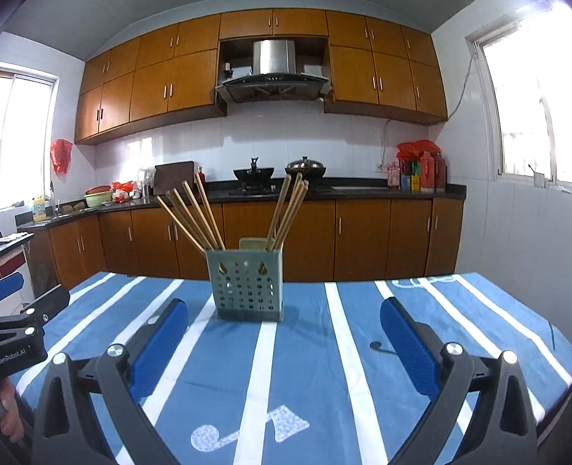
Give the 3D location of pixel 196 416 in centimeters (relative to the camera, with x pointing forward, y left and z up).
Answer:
(19.6, 10.5, -21.6)

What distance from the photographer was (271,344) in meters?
0.345

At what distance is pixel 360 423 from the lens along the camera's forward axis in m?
0.188

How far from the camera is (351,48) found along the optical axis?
4.645ft

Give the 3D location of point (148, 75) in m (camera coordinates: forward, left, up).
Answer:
(1.400, 1.180, 1.361)

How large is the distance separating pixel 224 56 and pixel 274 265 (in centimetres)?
205.6

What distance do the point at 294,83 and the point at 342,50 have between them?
551 millimetres

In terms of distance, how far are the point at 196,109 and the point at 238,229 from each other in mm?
1027

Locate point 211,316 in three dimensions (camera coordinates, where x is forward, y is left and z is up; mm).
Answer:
(421, 147, -164)

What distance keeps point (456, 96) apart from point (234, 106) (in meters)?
1.999

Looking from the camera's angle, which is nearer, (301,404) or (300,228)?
(301,404)

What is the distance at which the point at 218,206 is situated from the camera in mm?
1491

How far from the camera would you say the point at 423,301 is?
441mm

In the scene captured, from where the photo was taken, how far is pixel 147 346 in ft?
0.227

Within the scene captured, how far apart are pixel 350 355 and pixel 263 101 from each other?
6.810 ft

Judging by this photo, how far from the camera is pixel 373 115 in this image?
1.839m

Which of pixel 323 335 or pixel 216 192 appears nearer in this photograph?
pixel 323 335

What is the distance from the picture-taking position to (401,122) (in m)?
1.902

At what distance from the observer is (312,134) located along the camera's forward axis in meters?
1.931

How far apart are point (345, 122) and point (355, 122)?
0.093 meters

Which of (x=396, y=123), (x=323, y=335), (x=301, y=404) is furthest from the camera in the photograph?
(x=396, y=123)

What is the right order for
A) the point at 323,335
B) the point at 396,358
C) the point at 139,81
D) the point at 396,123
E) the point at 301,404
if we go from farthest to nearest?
the point at 396,123
the point at 139,81
the point at 323,335
the point at 396,358
the point at 301,404
